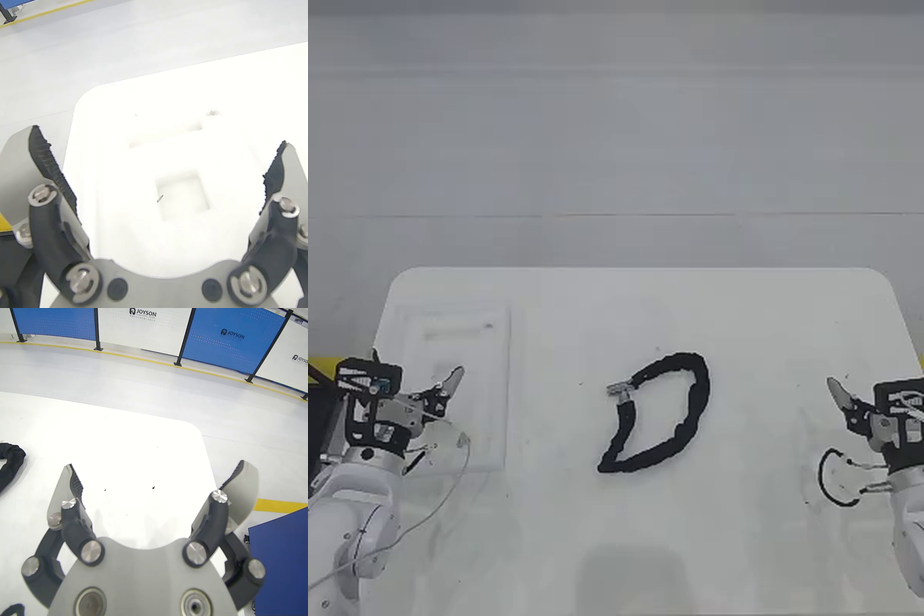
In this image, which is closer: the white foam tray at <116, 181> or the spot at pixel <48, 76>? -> the white foam tray at <116, 181>
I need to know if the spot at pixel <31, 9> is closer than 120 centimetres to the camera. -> no
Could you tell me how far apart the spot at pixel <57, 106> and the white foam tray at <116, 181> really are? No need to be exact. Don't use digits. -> one hundred thirty-six centimetres
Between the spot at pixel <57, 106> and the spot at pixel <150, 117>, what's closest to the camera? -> the spot at pixel <150, 117>
